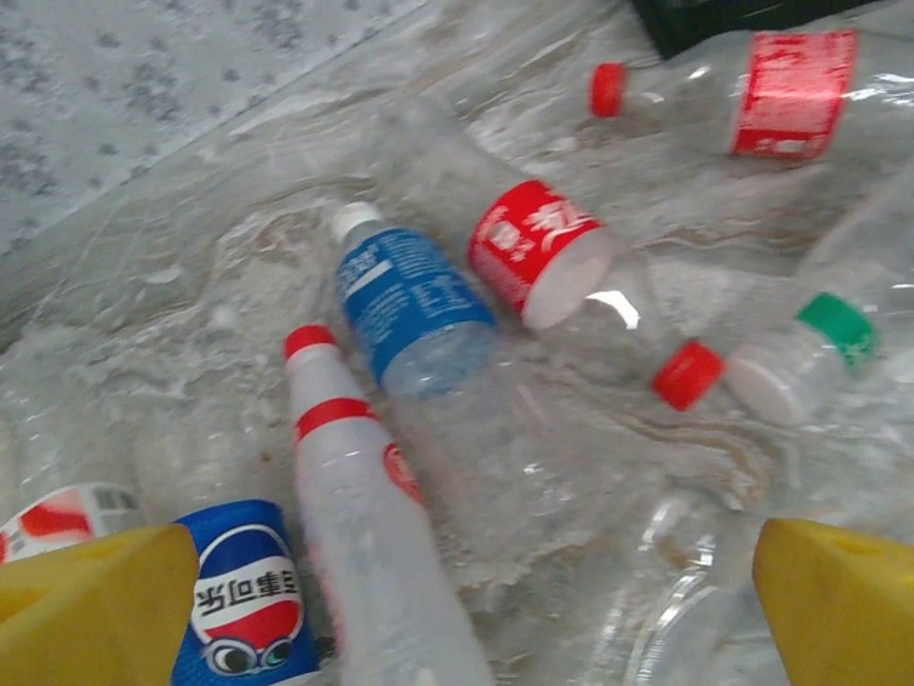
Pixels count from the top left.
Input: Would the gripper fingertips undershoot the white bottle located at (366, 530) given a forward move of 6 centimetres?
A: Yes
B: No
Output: A
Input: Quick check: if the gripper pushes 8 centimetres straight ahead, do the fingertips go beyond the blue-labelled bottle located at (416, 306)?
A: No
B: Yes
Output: A
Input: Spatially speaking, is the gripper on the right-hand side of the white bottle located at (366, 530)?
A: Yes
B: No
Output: A
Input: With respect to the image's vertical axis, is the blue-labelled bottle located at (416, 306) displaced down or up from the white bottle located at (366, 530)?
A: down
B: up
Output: B
